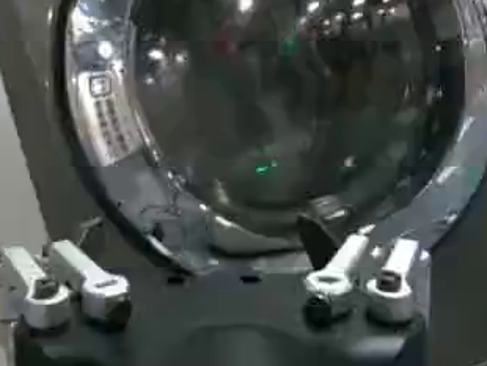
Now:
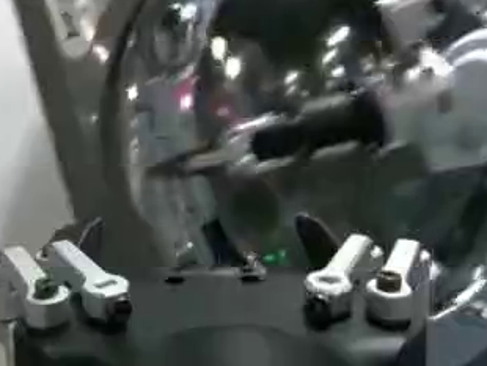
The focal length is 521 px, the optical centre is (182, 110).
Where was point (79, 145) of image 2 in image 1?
[23, 76]
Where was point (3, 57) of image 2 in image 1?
out of view
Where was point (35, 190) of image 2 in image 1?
out of view
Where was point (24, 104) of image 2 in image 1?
out of view
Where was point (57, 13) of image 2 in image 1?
out of view
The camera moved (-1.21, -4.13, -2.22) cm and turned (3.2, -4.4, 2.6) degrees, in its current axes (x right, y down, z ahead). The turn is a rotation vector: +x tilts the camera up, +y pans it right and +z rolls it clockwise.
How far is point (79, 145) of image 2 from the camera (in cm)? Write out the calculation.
In image 1: (23, 76)
Lens distortion: small
With the camera's turn undone = (23, 76) rotated by (-3.2, 4.4, -2.6) degrees = (65, 112)
Parallax in y = 112 - 145 = -33 px
Pixels from centre = 112 - 110 = 2 px
Depth = (focal length * move down - pixels from centre * move ahead) / parallax = (521 * (-4.13) - 2 * (-2.22)) / (-33) = (-2151.73 - (-4.44)) / (-33) = -2147.29 / (-33) = 65.1 cm
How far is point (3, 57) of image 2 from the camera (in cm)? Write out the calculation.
In image 1: out of view, so can't triangulate
Depth: about 147.8 cm
